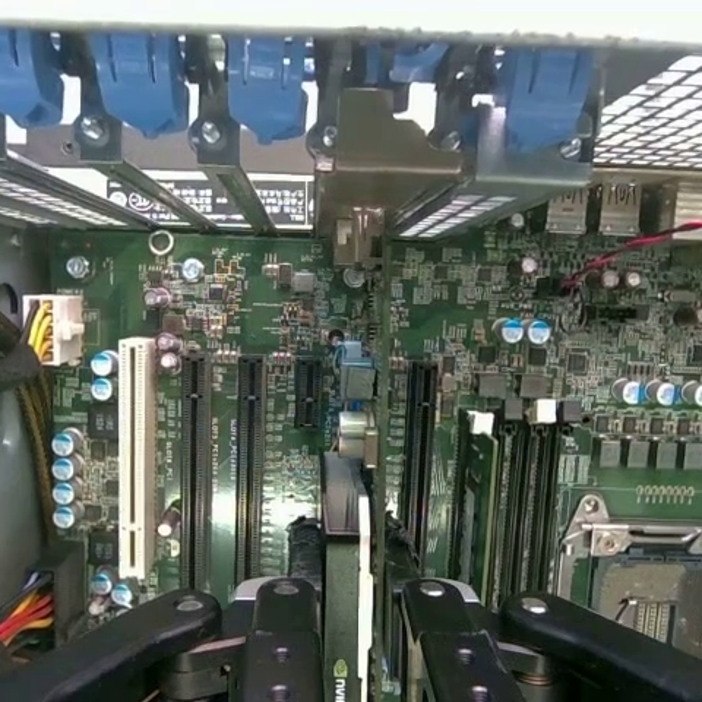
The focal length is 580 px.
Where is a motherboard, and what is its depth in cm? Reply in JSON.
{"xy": [516, 379], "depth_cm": 21.0}
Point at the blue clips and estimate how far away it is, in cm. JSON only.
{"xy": [269, 73], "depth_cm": 8.4}
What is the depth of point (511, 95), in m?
0.085
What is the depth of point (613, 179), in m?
0.179
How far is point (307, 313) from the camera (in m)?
0.209
